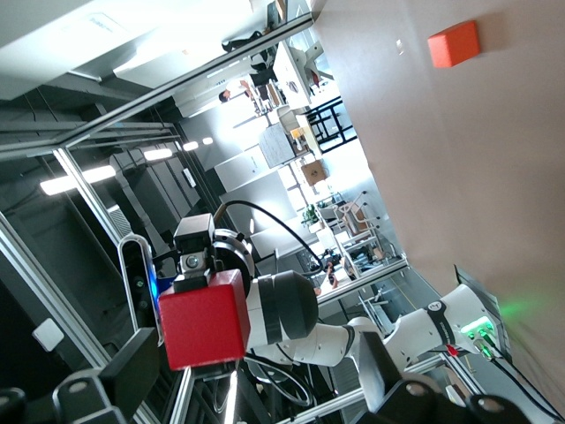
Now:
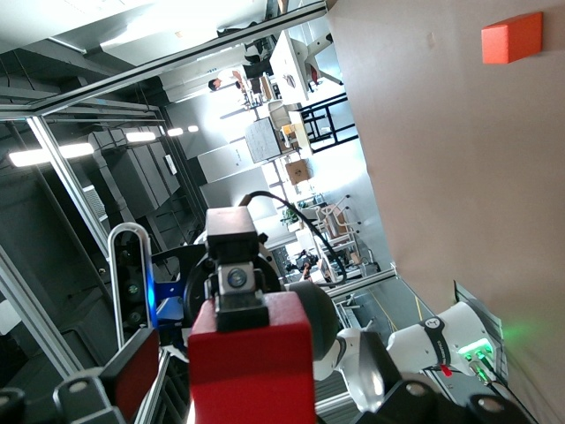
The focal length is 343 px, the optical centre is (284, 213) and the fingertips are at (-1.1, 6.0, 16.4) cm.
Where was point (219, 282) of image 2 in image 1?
[181, 265]
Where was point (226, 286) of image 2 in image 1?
[185, 267]
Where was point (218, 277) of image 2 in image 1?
[180, 262]
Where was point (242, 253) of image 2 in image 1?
[198, 245]
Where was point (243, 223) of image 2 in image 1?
[201, 226]
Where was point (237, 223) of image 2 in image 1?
[197, 226]
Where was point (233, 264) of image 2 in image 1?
[191, 253]
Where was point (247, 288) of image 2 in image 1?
[199, 267]
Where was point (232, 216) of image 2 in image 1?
[196, 222]
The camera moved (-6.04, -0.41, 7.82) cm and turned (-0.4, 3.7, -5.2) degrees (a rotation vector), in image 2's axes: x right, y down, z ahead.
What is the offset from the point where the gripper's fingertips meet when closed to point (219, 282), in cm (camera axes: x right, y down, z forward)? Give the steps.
Match in image 1: (181, 265)
Lens distortion: small
Without the rotation = (181, 265) rotated by (0.4, -3.7, 5.2) degrees = (152, 253)
Shift in x = 152 - 219 = -67 px
Pixels from centre = 152 - 284 = -132 px
Depth = (focal length * move right - pixels from centre * move ahead) / shift = (343 * (-6.04) - (-132) * 7.82) / (-67) = (-2071.72 - (-1032.24)) / (-67) = -1039.48 / (-67) = 15.5 cm
Right of the camera = (x - centre x) * depth / focal length = (219 - 284) * 15.5 / 343 = -2.9 cm
Down from the camera = (y - centre y) * depth / focal length = (282 - 213) * 15.5 / 343 = 3.1 cm
Offset = (right, down, depth) - fingertips = (-2.9, 3.1, 15.5) - (-1.1, 6.0, 16.4) = (-1.8, -2.9, -0.9) cm
Between the fingers? no
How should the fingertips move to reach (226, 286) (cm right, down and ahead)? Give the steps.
Match in image 1: (185, 267)
Lens distortion: small
Without the rotation = (185, 267) rotated by (0.4, -3.7, 5.2) degrees = (156, 255)
Shift in x = 156 - 226 = -70 px
Pixels from centre = 156 - 284 = -128 px
Depth = (focal length * move right - pixels from centre * move ahead) / shift = (343 * (-6.04) - (-128) * 7.82) / (-70) = (-2071.72 - (-1000.96)) / (-70) = -1070.76 / (-70) = 15.3 cm
Right of the camera = (x - centre x) * depth / focal length = (226 - 284) * 15.3 / 343 = -2.6 cm
Down from the camera = (y - centre y) * depth / focal length = (286 - 213) * 15.3 / 343 = 3.3 cm
Offset = (right, down, depth) - fingertips = (-2.6, 3.3, 15.3) - (-1.1, 6.0, 16.4) = (-1.5, -2.7, -1.1) cm
Between the fingers? no
